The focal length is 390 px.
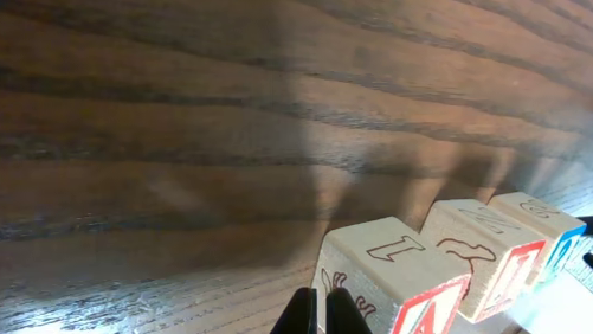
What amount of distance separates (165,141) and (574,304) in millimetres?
484

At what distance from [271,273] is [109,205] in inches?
1.83

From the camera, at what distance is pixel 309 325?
0.240ft

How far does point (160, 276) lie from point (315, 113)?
1.91 inches

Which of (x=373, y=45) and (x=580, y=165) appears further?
(x=580, y=165)

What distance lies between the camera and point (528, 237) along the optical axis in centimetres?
12.2

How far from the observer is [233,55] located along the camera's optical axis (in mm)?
71

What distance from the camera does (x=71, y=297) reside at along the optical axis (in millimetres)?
74

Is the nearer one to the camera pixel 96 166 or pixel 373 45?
pixel 96 166

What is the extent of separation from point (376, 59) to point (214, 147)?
4.4 centimetres

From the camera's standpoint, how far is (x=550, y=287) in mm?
297

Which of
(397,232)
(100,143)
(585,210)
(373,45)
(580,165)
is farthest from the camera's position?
(585,210)

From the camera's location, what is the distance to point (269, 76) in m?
0.08

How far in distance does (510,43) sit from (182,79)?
105mm

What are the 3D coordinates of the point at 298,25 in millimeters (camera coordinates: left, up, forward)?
(-1, 28, 75)

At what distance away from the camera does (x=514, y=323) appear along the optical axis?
11.00 inches

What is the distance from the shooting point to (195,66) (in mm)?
68

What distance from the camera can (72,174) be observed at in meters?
0.07

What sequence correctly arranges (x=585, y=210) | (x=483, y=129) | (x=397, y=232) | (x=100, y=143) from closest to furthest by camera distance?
(x=100, y=143), (x=397, y=232), (x=483, y=129), (x=585, y=210)

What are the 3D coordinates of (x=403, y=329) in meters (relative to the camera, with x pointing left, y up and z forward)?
(-0.026, -0.039, 0.091)

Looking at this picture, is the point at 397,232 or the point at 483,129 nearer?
the point at 397,232

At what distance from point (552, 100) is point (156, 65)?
0.516 ft

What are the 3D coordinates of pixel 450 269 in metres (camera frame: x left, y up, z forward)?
(-0.041, -0.027, 0.098)
